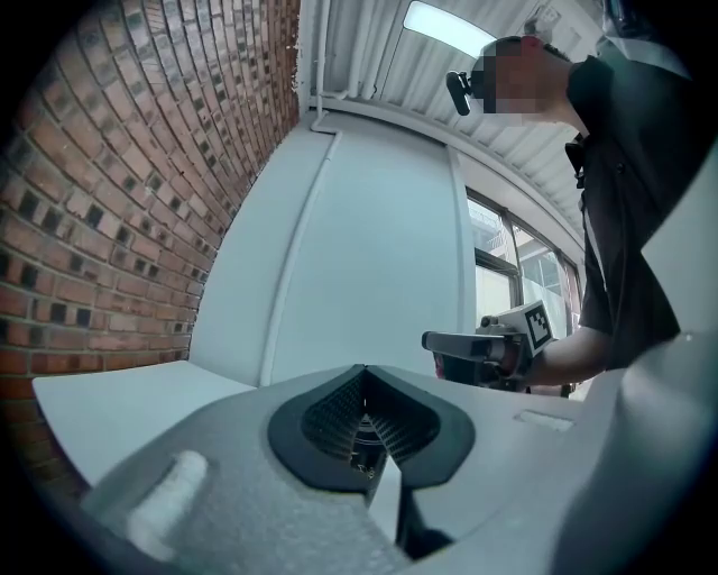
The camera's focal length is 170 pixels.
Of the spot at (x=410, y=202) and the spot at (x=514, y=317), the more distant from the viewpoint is the spot at (x=410, y=202).
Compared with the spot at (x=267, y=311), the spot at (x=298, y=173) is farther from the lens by 198 mm.
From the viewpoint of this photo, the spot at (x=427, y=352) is 733 mm away.
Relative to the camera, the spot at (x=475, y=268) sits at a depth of 880 mm.
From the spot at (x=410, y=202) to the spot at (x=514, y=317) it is 909 mm.
